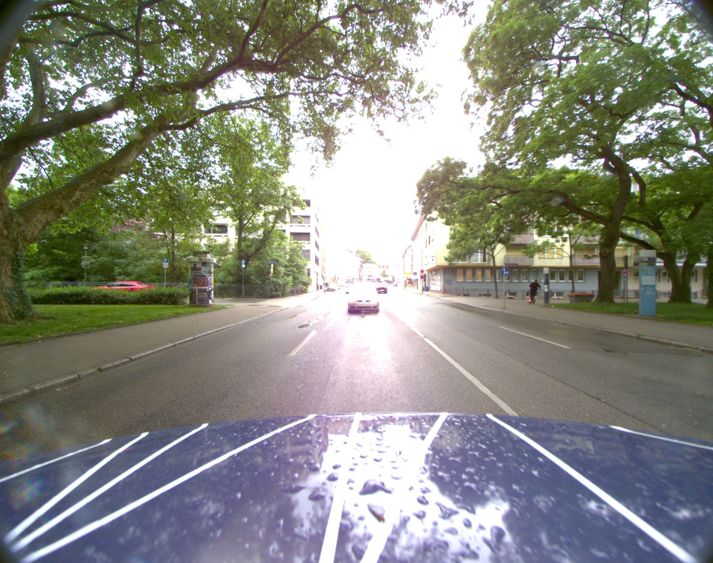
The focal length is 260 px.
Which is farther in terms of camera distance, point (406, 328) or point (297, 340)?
point (406, 328)

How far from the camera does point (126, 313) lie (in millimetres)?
11418

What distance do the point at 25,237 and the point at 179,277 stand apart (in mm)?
27496

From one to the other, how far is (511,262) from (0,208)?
39.5 meters

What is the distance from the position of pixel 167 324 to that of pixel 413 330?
9.29 metres

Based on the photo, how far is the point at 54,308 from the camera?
44.4ft

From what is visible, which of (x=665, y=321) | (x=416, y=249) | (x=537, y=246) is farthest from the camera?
(x=416, y=249)

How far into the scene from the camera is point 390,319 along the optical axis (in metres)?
11.4

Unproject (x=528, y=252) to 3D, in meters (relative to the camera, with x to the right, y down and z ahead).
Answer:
(19.05, -3.20, 28.13)

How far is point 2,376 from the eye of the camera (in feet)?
14.9

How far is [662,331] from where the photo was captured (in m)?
8.32

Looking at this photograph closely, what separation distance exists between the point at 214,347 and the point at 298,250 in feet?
88.5

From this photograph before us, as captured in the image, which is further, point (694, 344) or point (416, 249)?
point (416, 249)

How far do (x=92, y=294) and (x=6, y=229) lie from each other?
11.7m

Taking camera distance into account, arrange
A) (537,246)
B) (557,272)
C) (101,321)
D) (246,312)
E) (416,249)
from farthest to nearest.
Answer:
(416,249) > (557,272) > (537,246) > (246,312) > (101,321)

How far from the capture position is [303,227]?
152ft

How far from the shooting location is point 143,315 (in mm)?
10779

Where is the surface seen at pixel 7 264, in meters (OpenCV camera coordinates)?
(-9.59, -0.47, 7.12)

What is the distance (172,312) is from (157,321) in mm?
2607

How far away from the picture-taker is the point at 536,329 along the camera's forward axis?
30.6 feet

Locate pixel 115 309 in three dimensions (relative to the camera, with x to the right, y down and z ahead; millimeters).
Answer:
(-12388, 1444, 13232)

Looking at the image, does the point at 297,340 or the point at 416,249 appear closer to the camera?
the point at 297,340

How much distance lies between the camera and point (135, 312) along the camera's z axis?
1175cm
